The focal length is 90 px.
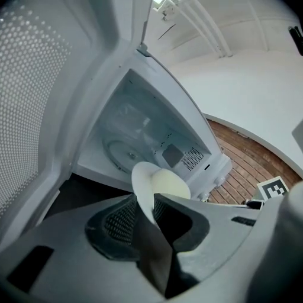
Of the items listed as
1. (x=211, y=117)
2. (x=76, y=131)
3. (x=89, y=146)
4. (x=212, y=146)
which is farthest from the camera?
(x=211, y=117)

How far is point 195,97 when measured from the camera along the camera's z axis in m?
1.090

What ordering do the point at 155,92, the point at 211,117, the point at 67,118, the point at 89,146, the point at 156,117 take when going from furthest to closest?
the point at 211,117 → the point at 156,117 → the point at 89,146 → the point at 155,92 → the point at 67,118

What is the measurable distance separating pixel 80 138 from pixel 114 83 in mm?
86

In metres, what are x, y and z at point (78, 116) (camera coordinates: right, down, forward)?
(-0.072, -0.035, 0.069)

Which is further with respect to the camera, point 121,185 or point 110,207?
point 121,185

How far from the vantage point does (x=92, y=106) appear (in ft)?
0.272

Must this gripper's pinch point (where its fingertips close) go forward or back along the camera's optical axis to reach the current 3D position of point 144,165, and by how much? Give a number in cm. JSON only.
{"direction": "forward", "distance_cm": 2.7}

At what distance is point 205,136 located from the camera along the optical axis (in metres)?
0.189

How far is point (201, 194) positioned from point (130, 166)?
25.3cm

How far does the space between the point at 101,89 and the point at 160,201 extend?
136mm

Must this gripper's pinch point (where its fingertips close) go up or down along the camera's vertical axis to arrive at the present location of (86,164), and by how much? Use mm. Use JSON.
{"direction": "up", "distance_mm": 27}

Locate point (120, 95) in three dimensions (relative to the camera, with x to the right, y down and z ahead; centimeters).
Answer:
(-11.8, -21.5, 29.4)

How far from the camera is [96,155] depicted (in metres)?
0.186

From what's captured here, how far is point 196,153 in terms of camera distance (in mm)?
277

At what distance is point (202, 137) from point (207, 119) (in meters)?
1.047

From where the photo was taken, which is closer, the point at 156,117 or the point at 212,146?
the point at 212,146

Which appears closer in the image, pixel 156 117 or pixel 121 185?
pixel 121 185

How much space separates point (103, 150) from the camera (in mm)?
219

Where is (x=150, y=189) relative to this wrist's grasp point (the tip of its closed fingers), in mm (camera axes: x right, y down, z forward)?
(0, 2, 9)

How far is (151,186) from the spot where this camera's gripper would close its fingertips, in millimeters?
14

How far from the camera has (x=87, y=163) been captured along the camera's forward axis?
0.490 feet

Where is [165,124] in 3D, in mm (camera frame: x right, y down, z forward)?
(69, -129, 409)

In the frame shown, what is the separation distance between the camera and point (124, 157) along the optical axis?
267mm

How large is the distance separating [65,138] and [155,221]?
13.5 centimetres

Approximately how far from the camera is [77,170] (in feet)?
0.446

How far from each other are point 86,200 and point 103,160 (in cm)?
9.3
